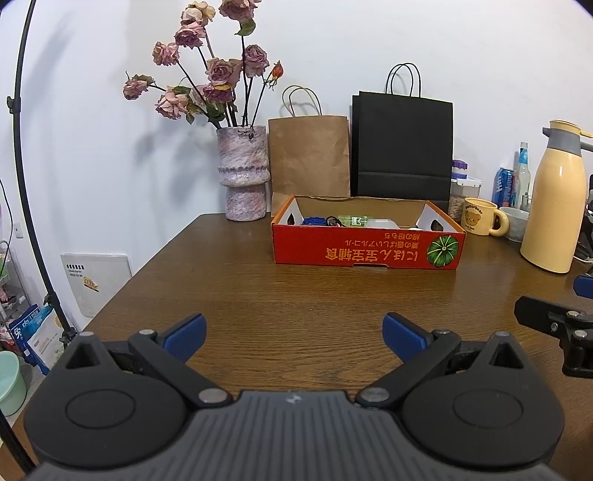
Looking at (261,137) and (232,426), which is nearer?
(232,426)

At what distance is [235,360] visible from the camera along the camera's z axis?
26.5cm

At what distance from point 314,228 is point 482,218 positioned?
457 millimetres

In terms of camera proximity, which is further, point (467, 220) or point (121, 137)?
point (121, 137)

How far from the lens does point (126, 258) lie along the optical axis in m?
0.891

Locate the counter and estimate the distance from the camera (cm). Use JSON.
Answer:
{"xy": [297, 296], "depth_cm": 37.8}

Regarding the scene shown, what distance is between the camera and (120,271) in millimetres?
905

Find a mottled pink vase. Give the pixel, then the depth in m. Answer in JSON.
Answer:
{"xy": [242, 172], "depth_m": 0.636}

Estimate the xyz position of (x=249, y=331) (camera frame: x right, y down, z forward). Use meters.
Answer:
(-0.054, 0.099, 0.311)

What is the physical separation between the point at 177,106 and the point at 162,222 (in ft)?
1.452

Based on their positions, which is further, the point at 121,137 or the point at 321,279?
the point at 121,137

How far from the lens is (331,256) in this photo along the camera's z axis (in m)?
0.450

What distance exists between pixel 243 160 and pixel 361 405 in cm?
63.1

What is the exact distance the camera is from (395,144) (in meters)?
0.604

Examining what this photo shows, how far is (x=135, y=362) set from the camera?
0.079m

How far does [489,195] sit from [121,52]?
1308 mm

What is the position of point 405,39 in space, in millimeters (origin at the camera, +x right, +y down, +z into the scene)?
(315, -592, 574)

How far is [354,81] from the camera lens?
2.107 ft

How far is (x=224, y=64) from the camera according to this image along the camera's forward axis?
457 mm
